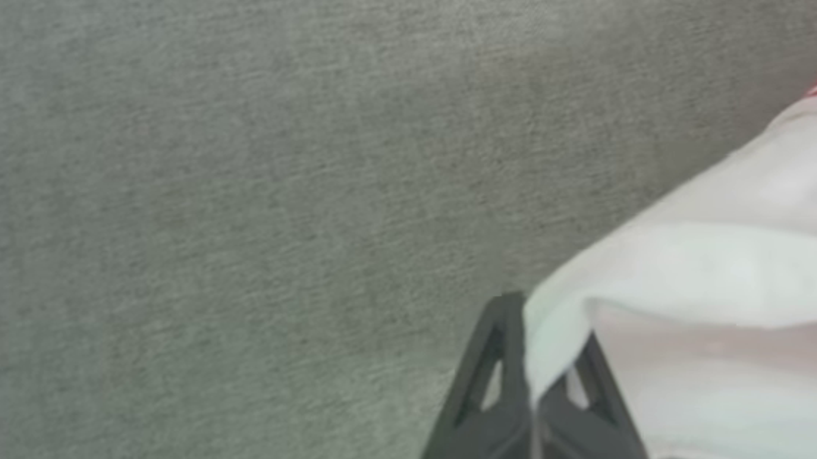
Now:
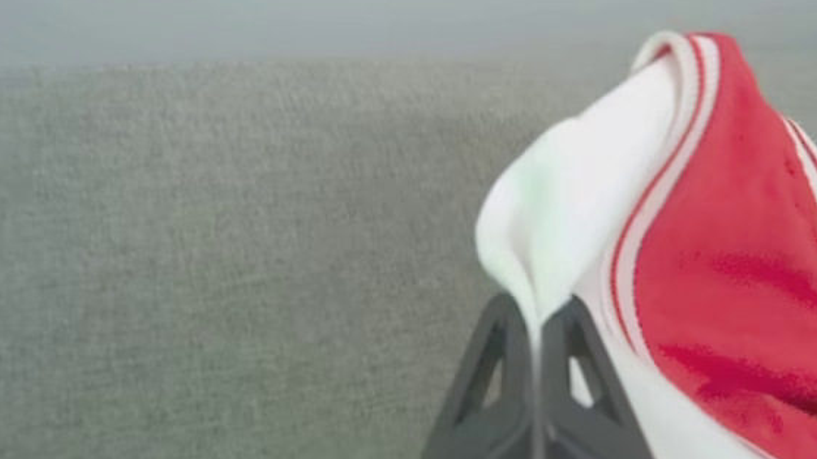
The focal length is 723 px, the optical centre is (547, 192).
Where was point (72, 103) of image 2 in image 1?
out of view
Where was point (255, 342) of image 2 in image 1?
out of view
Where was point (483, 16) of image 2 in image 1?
out of view
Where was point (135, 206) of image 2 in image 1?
out of view
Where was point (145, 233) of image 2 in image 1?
out of view
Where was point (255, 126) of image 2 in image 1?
out of view
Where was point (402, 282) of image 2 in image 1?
out of view
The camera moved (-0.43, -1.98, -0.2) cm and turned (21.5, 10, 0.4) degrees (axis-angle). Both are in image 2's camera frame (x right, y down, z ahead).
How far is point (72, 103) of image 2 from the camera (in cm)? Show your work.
In image 1: out of view, so can't triangulate
Depth ≈ 21.9 cm
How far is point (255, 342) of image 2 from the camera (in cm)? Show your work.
In image 1: out of view, so can't triangulate
Depth ≈ 19.5 cm
